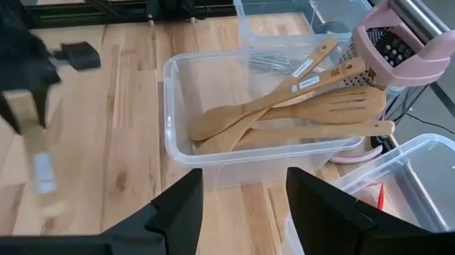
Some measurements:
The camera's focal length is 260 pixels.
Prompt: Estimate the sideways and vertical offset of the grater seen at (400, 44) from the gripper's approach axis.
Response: right by 217 millimeters / up by 47 millimeters

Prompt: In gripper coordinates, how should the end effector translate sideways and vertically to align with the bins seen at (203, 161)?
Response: left by 36 millimeters / down by 80 millimeters

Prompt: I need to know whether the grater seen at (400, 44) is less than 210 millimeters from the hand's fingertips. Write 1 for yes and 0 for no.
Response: 0

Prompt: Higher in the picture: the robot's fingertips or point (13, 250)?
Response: the robot's fingertips

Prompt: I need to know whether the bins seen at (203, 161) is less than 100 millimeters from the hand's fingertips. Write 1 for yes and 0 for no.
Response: 0

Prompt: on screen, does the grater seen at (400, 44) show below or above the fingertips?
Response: above

